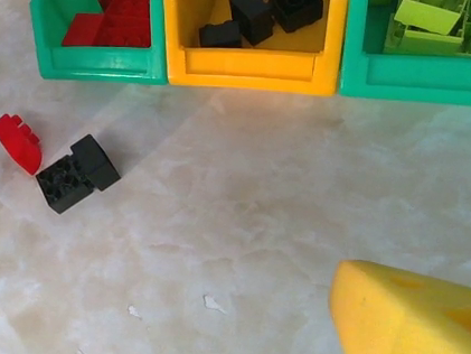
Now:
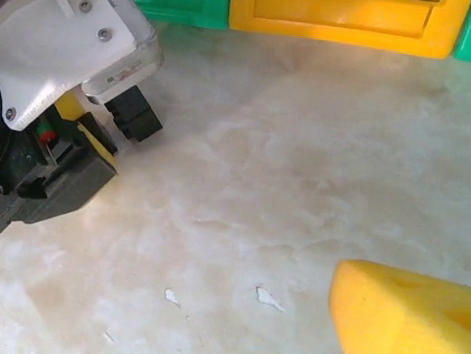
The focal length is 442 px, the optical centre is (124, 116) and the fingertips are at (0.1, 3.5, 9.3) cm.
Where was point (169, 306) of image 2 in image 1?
[132, 320]
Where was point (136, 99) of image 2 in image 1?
[96, 146]
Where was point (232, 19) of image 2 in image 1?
[170, 76]
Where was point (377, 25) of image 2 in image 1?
[280, 73]
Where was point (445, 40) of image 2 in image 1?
[330, 81]
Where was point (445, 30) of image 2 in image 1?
[328, 74]
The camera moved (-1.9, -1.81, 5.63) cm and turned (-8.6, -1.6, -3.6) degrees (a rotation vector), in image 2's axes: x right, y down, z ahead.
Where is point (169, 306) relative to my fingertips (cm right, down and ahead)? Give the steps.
In image 1: (132, 320)
Lens distortion: small
Without the rotation = (132, 320) rotated by (8.6, 1.6, 3.6) degrees = (133, 245)
Parallax in y = 245 - 306 = -61 px
Pixels from centre = 245 - 116 = 129 px
Depth = (focal length * move down - pixels from centre * move ahead) / parallax = (442 * (-1.81) - 129 * 5.63) / (-61) = (-800.02 - 726.27) / (-61) = -1526.29 / (-61) = 25.0 cm
Right of the camera = (x - centre x) * depth / focal length = (169 - 124) * 25.0 / 442 = 2.5 cm
Down from the camera = (y - centre y) * depth / focal length = (306 - 116) * 25.0 / 442 = 10.7 cm
Offset = (right, down, depth) - fingertips = (2.5, 10.7, 25.0) - (0.1, 3.5, 9.3) = (2.4, 7.2, 15.7) cm
Between the fingers? no
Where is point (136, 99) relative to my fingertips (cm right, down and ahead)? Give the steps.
In image 1: (96, 146)
Lens distortion: small
Without the rotation = (96, 146) rotated by (8.6, 1.6, 3.6) degrees = (109, 78)
Parallax in x = 109 - 136 = -27 px
Pixels from centre = 109 - 124 = -15 px
Depth = (focal length * move right - pixels from centre * move ahead) / parallax = (442 * (-1.9) - (-15) * 5.63) / (-27) = (-839.8 - (-84.45)) / (-27) = -755.35 / (-27) = 28.0 cm
Right of the camera = (x - centre x) * depth / focal length = (136 - 124) * 28.0 / 442 = 0.8 cm
Down from the camera = (y - centre y) * depth / focal length = (99 - 116) * 28.0 / 442 = -1.1 cm
Offset = (right, down, depth) - fingertips = (0.8, -1.1, 28.0) - (0.1, 3.5, 9.3) = (0.7, -4.6, 18.7) cm
Between the fingers? no
